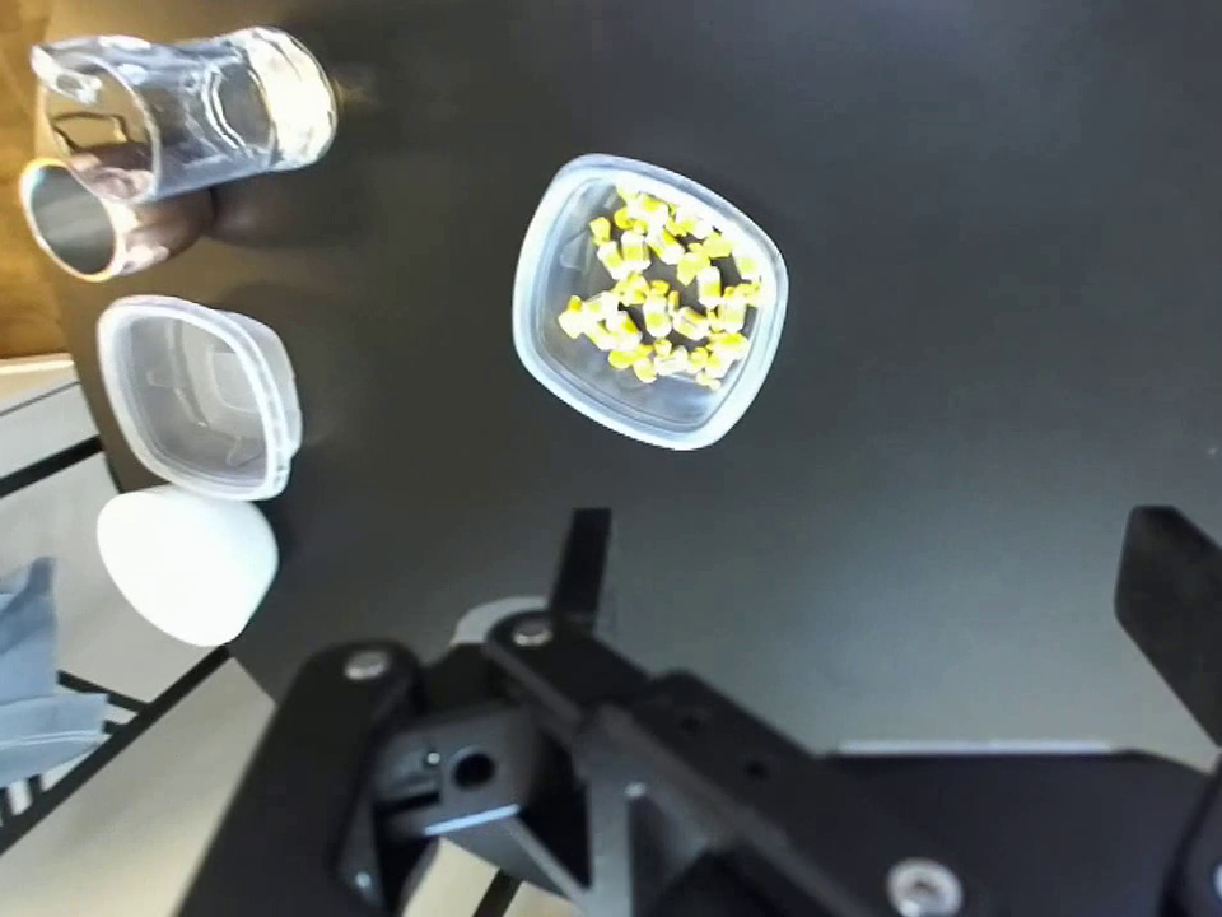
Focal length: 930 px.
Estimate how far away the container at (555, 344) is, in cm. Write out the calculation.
True span ≈ 18.3 cm
Edge pixels: (522, 243), (771, 361)
Span in the image = sqrt((771 - 522)^2 + (361 - 243)^2) = 276 px
Distance from the camera = focal length * true span / span in the image = 930 * 18.3 / 276 = 61.7 cm
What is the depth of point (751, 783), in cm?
8.3
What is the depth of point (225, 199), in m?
0.757
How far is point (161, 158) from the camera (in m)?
0.598
